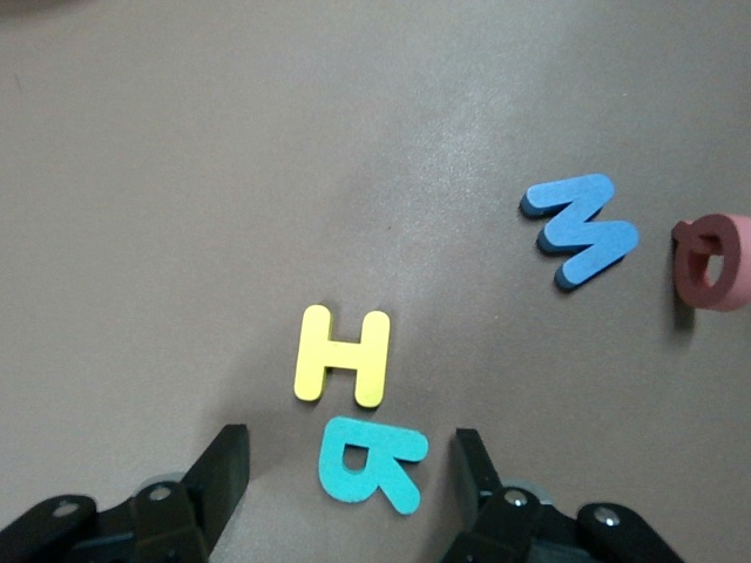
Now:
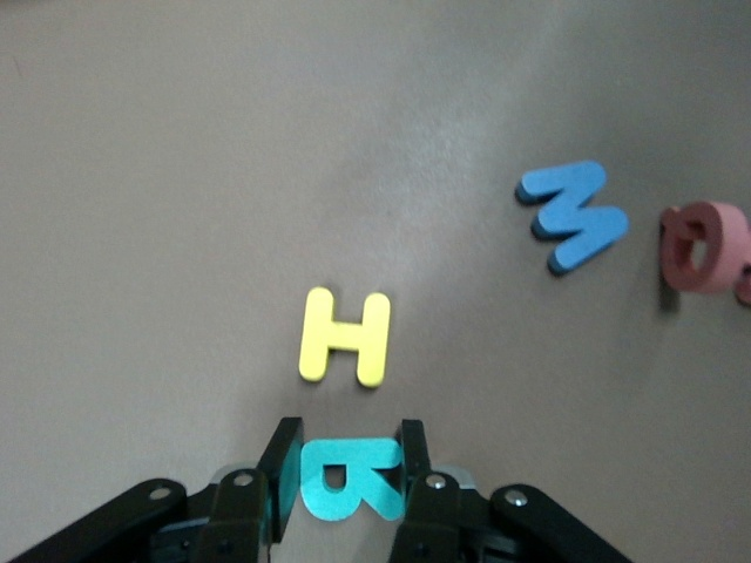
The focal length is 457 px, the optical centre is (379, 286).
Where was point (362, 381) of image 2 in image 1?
[360, 402]
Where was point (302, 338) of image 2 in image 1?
[298, 357]
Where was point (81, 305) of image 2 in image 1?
[72, 322]
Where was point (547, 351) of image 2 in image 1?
[556, 371]
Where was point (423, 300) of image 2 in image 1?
[424, 318]
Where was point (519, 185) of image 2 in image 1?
[524, 199]
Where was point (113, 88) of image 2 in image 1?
[112, 104]
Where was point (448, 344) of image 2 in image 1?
[451, 364]
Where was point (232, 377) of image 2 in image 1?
[225, 397]
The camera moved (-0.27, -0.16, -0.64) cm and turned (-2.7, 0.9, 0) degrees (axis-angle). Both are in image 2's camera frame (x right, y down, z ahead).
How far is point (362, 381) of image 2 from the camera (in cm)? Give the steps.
In image 1: (360, 402)
Lens distortion: small
With the camera's turn undone = (360, 402) rotated by (2.7, -0.9, 0) degrees = (353, 379)
Parallax in x = 353 − 362 = -9 px, too small to triangulate
Depth ≈ 15.8 cm
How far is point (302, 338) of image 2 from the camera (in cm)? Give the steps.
In image 1: (298, 357)
Lens distortion: small
With the camera's turn undone = (298, 357) rotated by (2.7, -0.9, 0) degrees = (291, 335)
Parallax in x = 291 − 302 = -11 px
Pixels from centre = 291 − 379 = -88 px
Depth = (focal length × move right − pixels from centre × move ahead) / parallax = (457 × (-0.27) − (-88) × (-0.64)) / (-11) = (-123.39 − 56.32) / (-11) = -179.71 / (-11) = 16.3 cm
